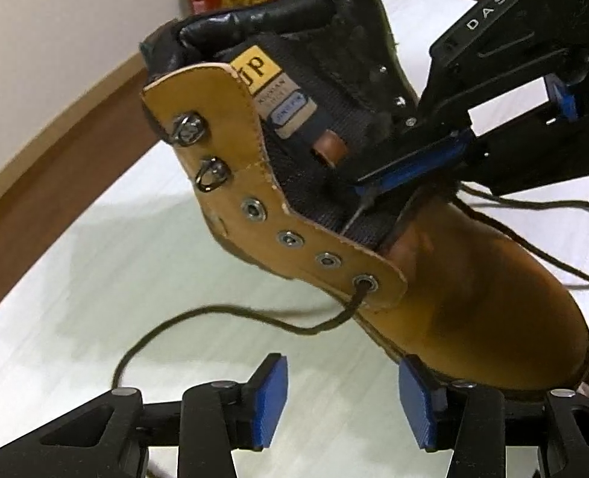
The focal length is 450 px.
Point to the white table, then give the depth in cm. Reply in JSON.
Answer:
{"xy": [67, 280], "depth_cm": 33.9}

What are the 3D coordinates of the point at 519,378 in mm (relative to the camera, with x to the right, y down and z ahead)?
(114, 72, 204)

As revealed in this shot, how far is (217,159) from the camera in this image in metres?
0.166

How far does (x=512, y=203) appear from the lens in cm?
34.2

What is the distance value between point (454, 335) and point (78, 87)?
1639 mm

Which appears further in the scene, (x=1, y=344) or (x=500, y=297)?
(x=1, y=344)

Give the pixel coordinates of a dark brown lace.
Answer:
(225, 309)

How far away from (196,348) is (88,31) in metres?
1.503

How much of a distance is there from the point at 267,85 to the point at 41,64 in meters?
1.475

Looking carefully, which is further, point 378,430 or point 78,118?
point 78,118

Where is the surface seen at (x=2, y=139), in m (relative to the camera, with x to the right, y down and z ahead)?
(-1.011, -0.345, 1.291)

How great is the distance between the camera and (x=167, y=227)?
359 mm

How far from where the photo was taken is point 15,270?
116.7 cm

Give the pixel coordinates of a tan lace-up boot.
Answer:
(491, 291)

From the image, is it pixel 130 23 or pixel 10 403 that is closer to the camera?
pixel 10 403

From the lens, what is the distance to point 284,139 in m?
0.201

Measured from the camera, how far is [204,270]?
33.1cm

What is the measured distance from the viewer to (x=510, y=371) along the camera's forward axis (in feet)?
0.673

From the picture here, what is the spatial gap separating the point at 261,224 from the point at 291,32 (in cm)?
10.8

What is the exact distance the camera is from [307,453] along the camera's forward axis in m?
0.245
